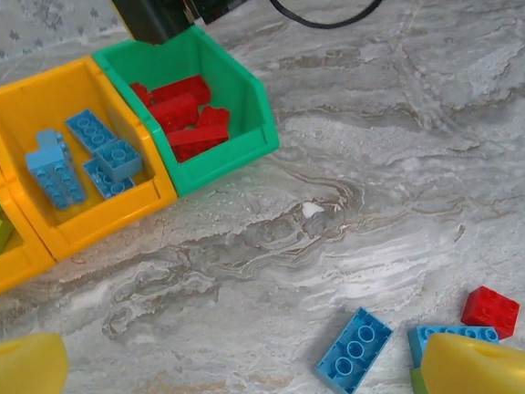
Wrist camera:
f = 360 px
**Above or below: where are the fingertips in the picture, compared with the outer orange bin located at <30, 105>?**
below

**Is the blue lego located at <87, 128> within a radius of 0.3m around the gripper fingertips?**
no

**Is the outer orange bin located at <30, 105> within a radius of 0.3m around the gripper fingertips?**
no

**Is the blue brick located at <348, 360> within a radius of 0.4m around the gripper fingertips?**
yes

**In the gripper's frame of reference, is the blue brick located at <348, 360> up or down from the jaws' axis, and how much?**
0.143m down

